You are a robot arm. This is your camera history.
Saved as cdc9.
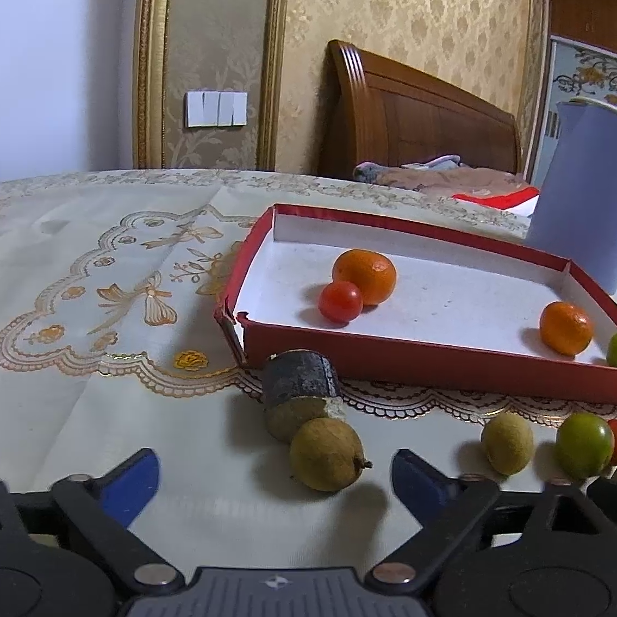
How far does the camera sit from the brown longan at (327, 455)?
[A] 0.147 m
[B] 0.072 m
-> [A] 0.147 m
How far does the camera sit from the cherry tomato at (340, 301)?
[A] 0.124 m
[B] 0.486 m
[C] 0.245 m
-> [C] 0.245 m
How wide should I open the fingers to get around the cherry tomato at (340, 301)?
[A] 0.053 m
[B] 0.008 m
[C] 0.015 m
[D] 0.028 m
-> [D] 0.028 m
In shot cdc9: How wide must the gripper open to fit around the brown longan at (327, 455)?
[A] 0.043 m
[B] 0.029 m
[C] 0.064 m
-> [B] 0.029 m
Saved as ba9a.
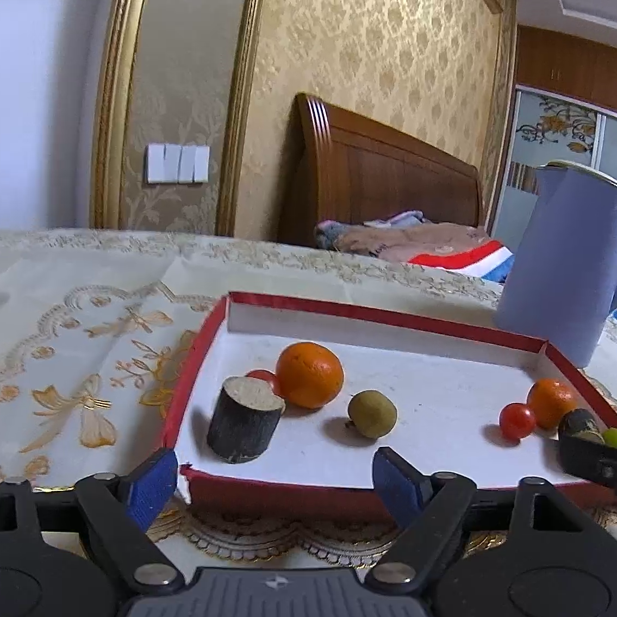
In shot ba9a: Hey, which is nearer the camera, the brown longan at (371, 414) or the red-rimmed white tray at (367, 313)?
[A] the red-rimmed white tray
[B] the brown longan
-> [B] the brown longan
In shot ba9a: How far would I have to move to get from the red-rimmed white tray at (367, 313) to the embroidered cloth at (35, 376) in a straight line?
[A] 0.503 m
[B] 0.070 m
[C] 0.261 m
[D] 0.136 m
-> [C] 0.261 m
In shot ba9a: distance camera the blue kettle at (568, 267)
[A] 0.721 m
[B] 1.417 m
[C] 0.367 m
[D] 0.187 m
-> [C] 0.367 m
